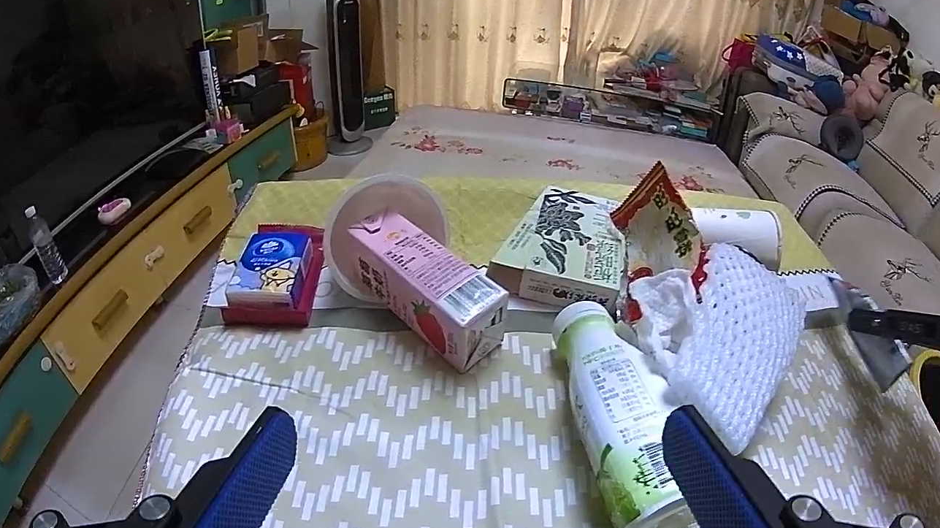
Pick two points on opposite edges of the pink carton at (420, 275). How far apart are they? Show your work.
Real size ≈ 12.7 cm
Opposite edges: (360, 222), (499, 345)
Size in pixels = √((499 - 360)² + (345 - 222)²) = 186 px
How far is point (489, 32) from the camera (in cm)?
242.2
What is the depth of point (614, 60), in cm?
244.9
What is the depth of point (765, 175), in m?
1.611
